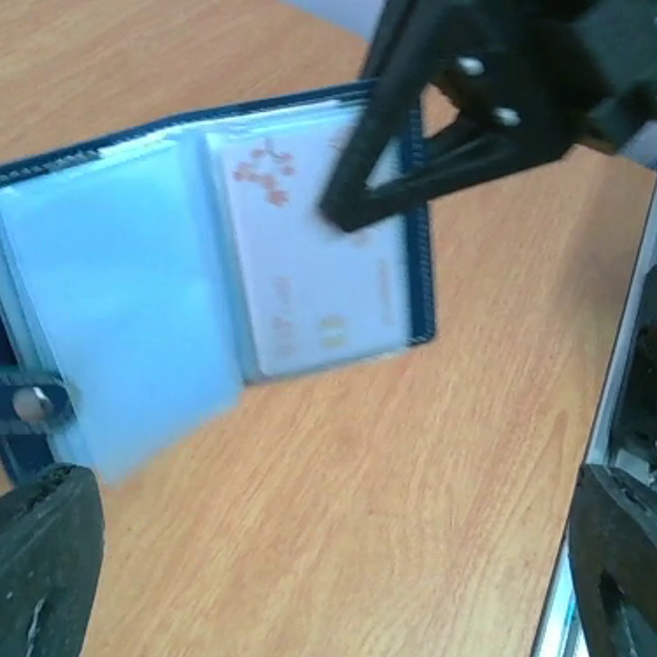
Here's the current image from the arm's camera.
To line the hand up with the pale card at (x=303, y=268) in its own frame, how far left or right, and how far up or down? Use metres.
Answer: left by 0.012 metres, then down by 0.032 metres
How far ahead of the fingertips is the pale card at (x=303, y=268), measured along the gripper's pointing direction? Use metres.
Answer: about 0.137 metres
